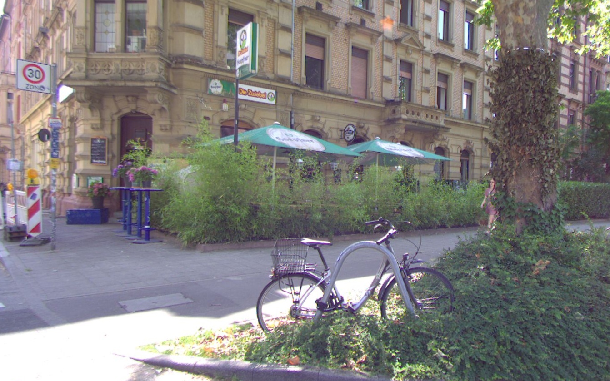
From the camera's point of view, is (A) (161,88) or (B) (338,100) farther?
(B) (338,100)

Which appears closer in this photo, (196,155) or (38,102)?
(196,155)

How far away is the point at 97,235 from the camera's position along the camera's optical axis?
38.6 feet

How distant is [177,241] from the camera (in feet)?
34.5

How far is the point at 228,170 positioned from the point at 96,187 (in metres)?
6.89

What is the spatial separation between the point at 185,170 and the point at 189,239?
8.38 feet

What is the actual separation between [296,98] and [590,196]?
14438 millimetres

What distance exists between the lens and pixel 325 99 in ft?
61.2

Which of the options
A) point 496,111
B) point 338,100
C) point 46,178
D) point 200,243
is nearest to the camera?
point 496,111

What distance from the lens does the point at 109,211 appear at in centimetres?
1534

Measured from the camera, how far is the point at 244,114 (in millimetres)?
16431

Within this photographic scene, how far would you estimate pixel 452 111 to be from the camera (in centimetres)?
2378

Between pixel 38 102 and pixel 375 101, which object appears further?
pixel 38 102

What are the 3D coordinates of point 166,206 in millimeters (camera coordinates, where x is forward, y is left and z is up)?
(10084, 2990, -340)

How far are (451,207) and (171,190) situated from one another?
872 centimetres

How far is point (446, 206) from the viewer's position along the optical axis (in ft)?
46.0

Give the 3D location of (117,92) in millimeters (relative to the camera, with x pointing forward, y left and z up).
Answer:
(15293, 6066, 3082)

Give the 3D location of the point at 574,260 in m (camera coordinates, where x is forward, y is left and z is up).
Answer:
(4.83, -3.02, -0.76)

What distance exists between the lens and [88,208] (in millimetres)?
14900

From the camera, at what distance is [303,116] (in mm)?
18068

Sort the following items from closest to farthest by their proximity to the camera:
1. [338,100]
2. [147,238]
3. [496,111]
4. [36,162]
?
1. [496,111]
2. [147,238]
3. [338,100]
4. [36,162]

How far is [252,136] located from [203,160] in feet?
6.16

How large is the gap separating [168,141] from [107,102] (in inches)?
94.0
